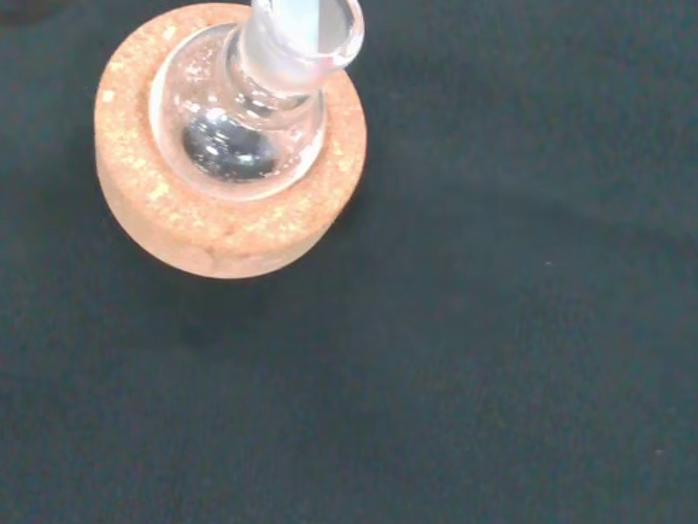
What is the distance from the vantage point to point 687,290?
30.9cm

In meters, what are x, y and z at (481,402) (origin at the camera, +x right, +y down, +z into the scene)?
(0.042, 0.044, 0.276)

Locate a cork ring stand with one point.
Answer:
(216,226)

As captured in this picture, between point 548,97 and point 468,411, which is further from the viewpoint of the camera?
point 548,97

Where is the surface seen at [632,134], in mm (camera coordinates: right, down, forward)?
(104, -47, 323)

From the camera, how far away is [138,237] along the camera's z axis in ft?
0.836

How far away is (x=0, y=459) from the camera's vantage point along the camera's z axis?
233mm

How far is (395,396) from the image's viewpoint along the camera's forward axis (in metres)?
0.268

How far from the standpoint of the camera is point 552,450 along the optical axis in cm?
27.8

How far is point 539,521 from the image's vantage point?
0.884 feet

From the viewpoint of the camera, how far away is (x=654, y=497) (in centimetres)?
28.3

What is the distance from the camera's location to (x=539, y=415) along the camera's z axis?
280 mm

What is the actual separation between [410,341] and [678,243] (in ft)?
0.362

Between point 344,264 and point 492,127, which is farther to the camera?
point 492,127

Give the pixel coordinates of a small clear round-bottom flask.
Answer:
[237,127]

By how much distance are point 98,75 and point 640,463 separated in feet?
0.698

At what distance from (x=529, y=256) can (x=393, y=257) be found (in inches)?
1.93

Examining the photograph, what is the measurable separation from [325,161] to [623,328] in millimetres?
121

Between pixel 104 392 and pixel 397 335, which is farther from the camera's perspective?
pixel 397 335
